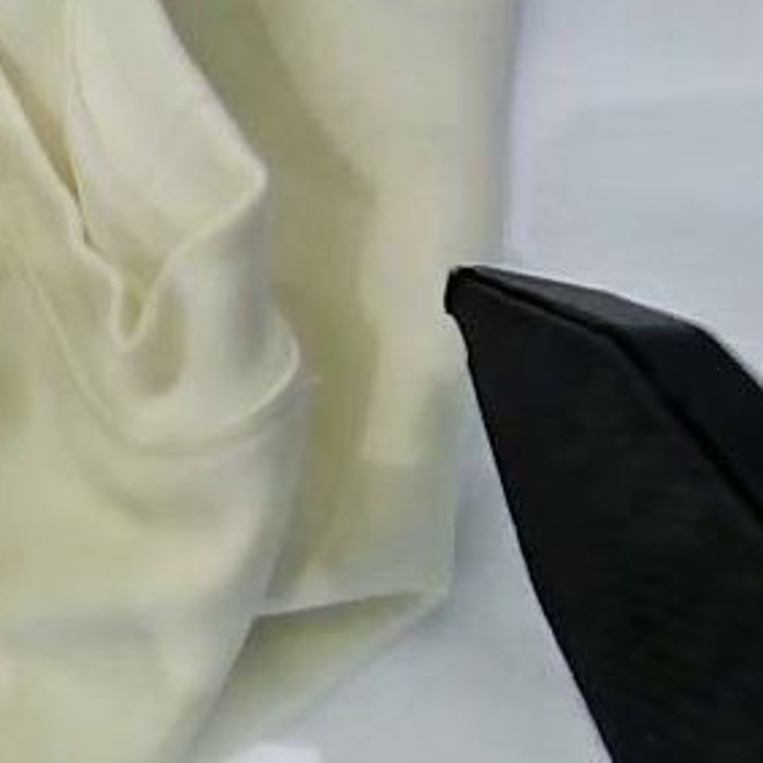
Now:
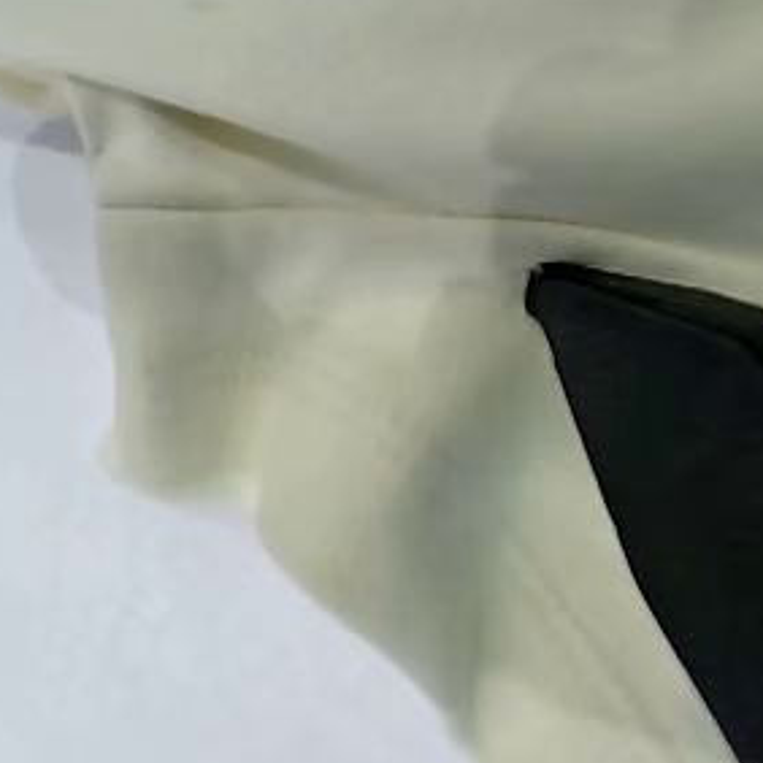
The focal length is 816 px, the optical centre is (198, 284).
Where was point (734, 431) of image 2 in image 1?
on the gripper
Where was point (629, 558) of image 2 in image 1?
on the gripper
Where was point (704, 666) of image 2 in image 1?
on the gripper
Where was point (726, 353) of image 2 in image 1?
on the gripper
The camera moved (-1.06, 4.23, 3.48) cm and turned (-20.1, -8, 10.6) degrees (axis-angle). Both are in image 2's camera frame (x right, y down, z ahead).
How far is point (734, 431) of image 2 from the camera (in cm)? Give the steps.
In image 1: it moves with the camera, so can't triangulate
Depth ≈ 6.6 cm
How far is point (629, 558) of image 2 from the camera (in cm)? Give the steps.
In image 1: it moves with the camera, so can't triangulate
Depth ≈ 8.0 cm
